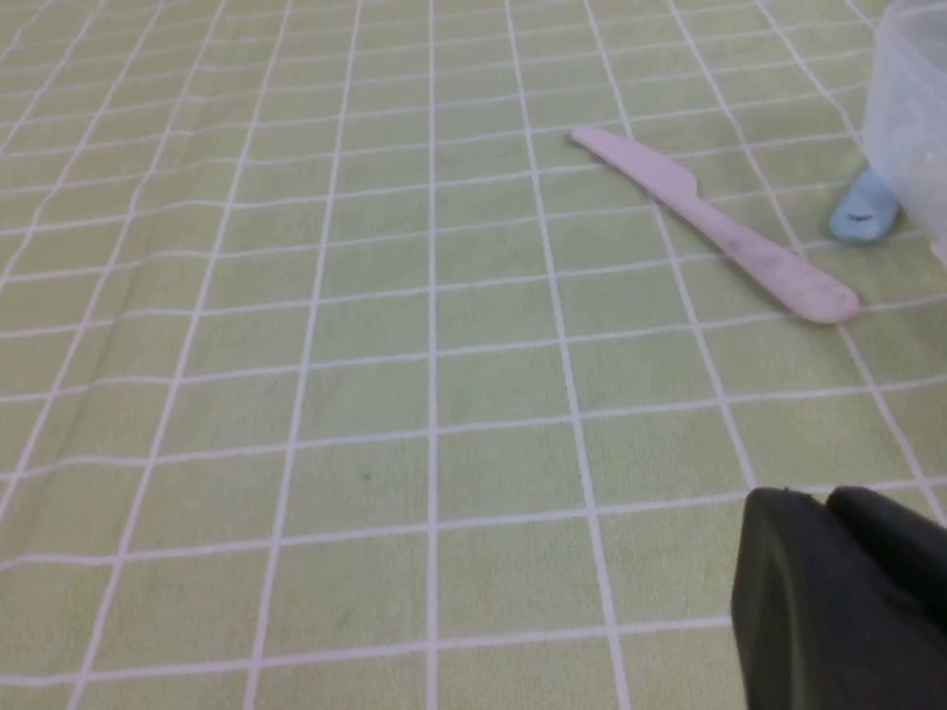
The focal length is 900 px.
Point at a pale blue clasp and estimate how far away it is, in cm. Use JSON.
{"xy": [861, 207], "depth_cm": 35.5}
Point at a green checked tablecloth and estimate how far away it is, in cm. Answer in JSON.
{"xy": [372, 372], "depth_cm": 33.3}
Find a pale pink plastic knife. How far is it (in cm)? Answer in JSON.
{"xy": [710, 222], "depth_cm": 37.1}
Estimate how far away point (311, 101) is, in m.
0.51
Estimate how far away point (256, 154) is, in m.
0.47
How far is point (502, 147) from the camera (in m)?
0.45
